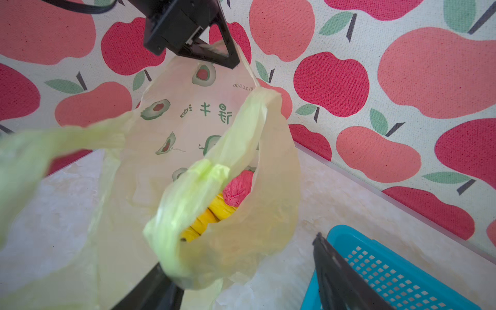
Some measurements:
<question>Looking at this wrist-camera photo, should the end effector go up or down to be pointed right at the turquoise perforated basket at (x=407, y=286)? Use a full sentence.</question>
<answer>To face the turquoise perforated basket head-on, the arm should shift in its camera frame down.</answer>
<question>Which way is the turquoise perforated basket, left or right of the gripper jaws? Use a full sentence.</question>
<answer>With the gripper as reference, the turquoise perforated basket sits to the right.</answer>
<question>Approach-axis distance from fingertips to the turquoise perforated basket, please. Answer in cm. Use a full sentence.</question>
<answer>Counting only the direction the gripper points, the turquoise perforated basket is ahead of the jaw tips by 8.8 centimeters.</answer>
